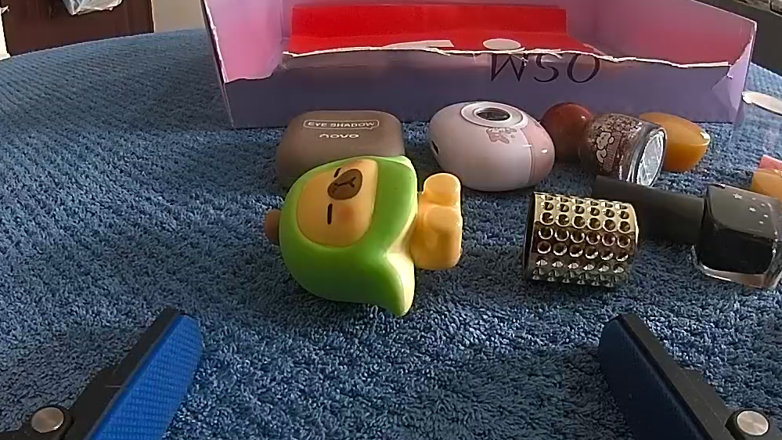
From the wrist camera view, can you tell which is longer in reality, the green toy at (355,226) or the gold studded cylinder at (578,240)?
green toy

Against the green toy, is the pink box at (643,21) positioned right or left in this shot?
right

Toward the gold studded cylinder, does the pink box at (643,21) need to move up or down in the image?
down

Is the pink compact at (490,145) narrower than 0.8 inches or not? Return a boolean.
false

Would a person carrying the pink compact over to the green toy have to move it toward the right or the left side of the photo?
left

